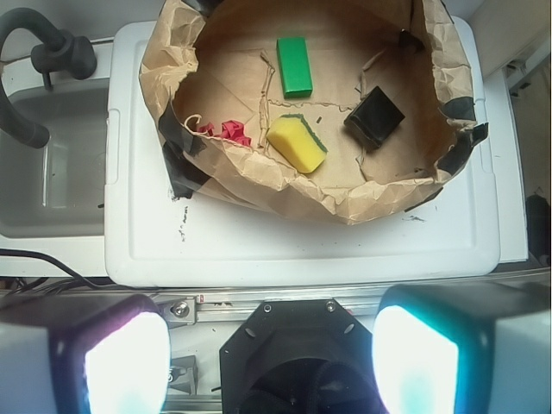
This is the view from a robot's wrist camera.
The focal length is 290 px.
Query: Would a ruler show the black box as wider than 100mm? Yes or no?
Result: no
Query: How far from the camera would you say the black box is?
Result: 270mm
